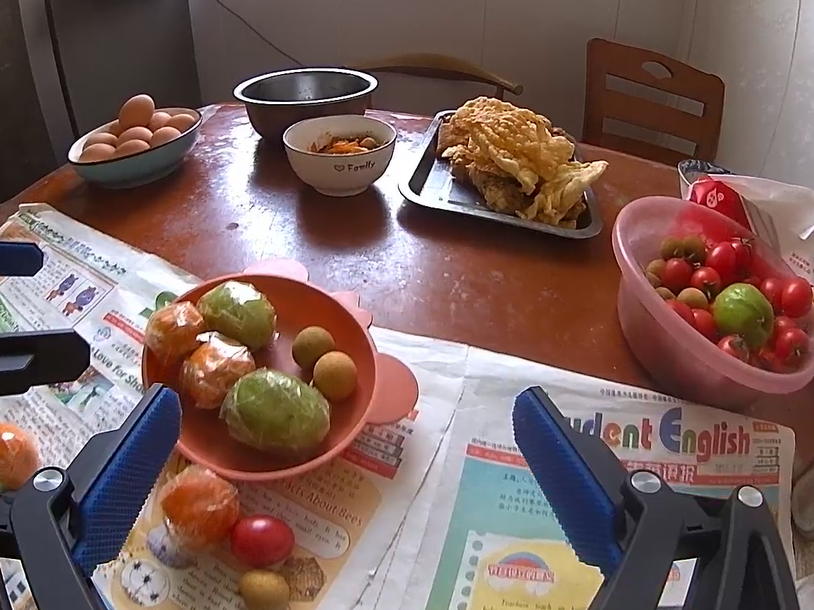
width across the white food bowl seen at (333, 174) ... 10 cm.
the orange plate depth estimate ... 29 cm.
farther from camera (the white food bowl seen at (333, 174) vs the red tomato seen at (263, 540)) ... The white food bowl.
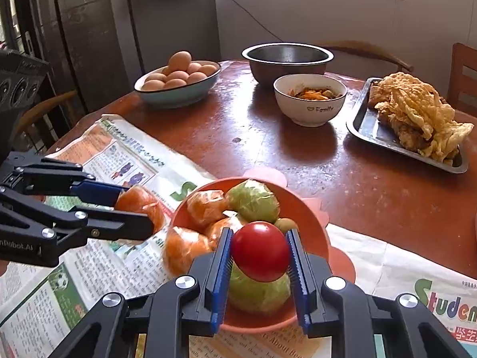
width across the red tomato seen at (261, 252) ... 3 cm.
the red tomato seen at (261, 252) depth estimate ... 10 cm.
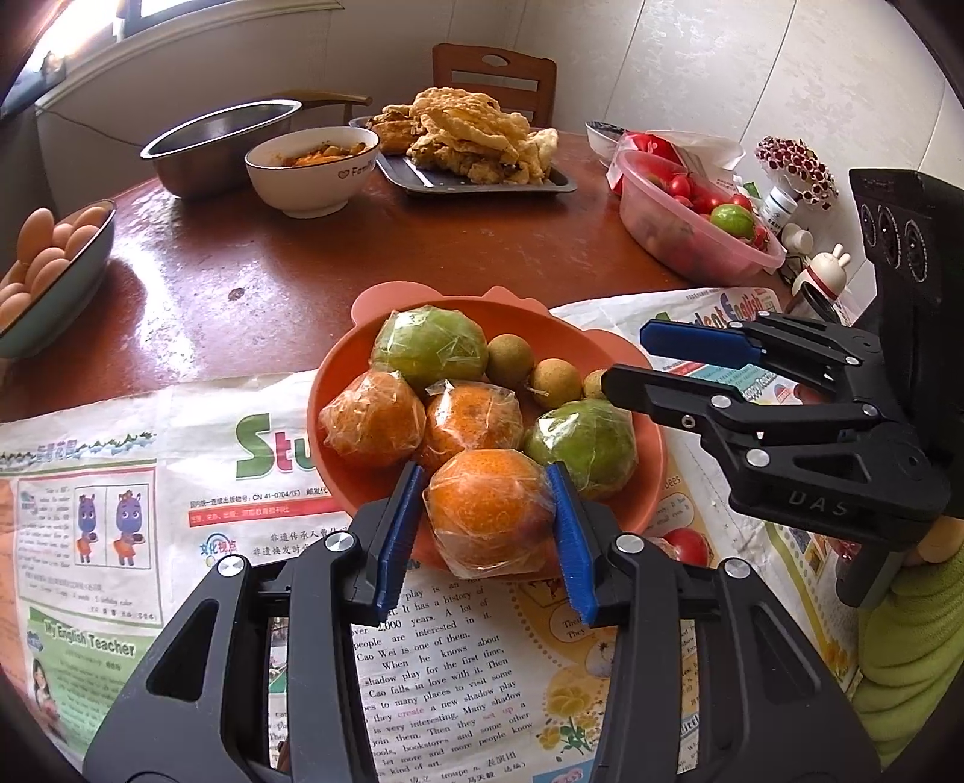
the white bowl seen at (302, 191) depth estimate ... 22 cm.
